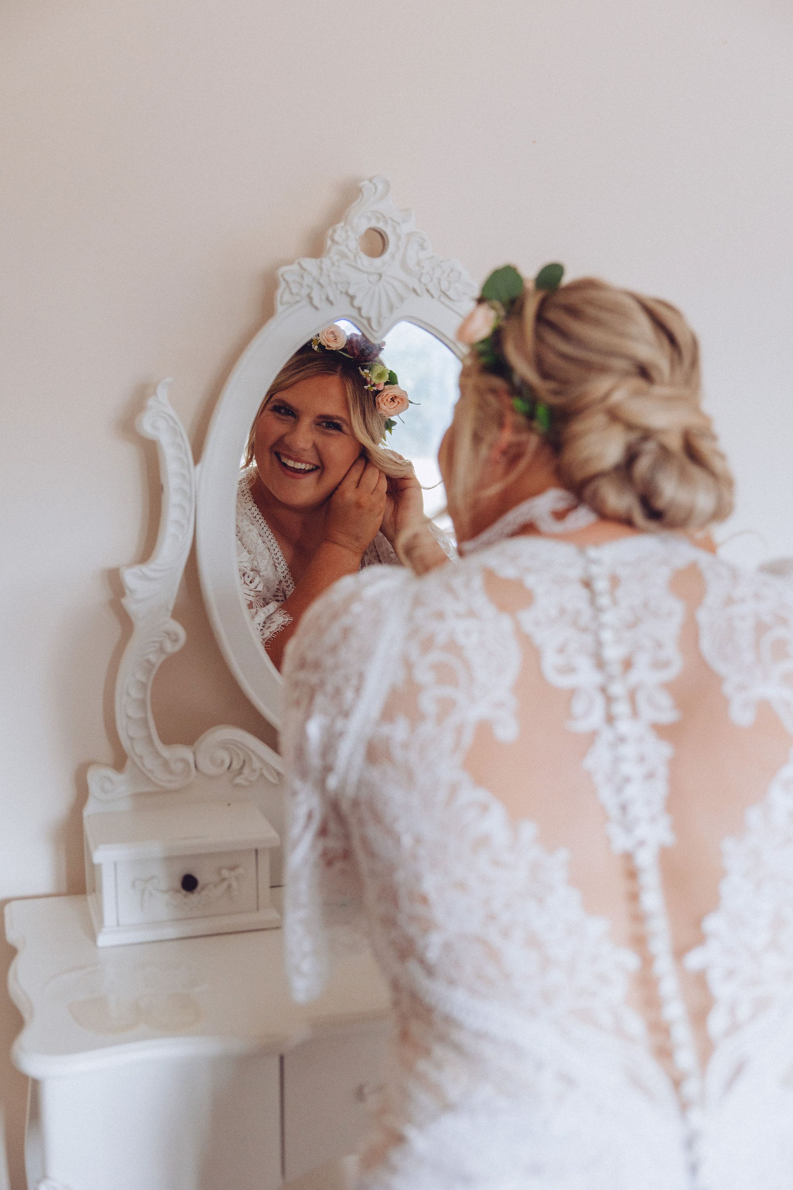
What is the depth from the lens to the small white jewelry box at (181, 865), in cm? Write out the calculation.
Opposite edges: (85, 842), (279, 842)
Actual span across the line of sight ≈ 30.0 cm
Apparent span = 279 − 85 = 194 px
Focal length ≈ 990 px
Distance = focal length × actual span / apparent span = 990 × 30.0 / 194 = 153.1 cm
